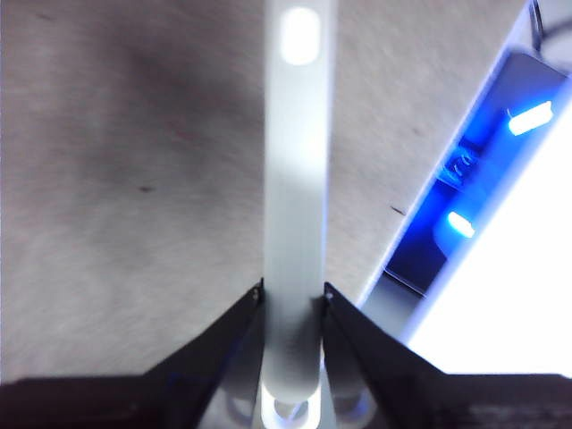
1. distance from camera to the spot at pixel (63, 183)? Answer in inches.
10.4
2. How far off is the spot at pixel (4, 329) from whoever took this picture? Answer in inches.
11.2
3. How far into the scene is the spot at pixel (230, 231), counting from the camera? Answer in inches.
10.2
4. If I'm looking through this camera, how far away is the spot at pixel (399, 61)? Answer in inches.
9.3
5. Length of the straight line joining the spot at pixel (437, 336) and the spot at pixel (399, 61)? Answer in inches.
6.8
